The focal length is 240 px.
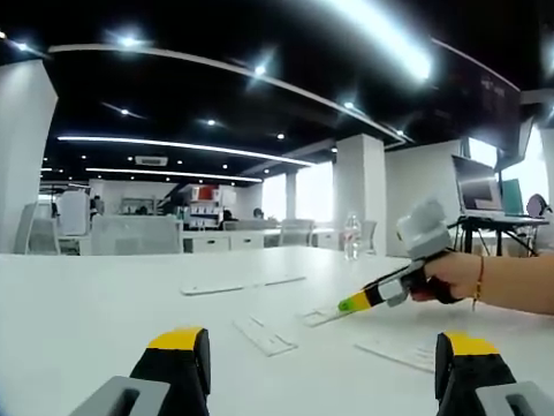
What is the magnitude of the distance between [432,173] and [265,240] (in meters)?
3.761

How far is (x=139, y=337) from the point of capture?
0.780 feet

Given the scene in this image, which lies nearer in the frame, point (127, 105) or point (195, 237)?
point (195, 237)

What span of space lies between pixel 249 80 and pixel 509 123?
3.165 meters

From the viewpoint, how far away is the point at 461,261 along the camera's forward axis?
23.8 centimetres

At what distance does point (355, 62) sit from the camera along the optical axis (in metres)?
2.498

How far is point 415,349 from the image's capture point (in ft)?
0.654

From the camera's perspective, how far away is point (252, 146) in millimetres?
5497

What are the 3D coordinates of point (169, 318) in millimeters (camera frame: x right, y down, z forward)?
(-166, 159, 311)

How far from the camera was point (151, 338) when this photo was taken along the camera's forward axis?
0.791 feet

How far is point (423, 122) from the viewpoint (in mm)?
3576

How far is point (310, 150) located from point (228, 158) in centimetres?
209.4

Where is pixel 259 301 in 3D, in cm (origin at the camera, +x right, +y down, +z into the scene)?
(-3.5, 16.6, 41.4)

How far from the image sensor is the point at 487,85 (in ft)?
2.136

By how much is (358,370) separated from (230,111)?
169.12 inches

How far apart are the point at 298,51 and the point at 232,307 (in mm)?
2882

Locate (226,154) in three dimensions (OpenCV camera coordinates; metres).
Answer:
(-1.278, -1.303, 5.870)

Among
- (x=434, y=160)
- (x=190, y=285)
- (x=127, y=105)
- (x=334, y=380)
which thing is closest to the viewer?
(x=334, y=380)

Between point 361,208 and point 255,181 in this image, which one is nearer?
point 361,208

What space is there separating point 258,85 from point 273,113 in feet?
2.749

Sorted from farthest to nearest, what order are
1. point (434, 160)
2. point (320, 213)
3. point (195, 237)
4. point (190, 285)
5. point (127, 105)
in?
point (320, 213)
point (434, 160)
point (127, 105)
point (195, 237)
point (190, 285)

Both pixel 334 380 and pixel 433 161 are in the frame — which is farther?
pixel 433 161

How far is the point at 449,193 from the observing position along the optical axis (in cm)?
390.7
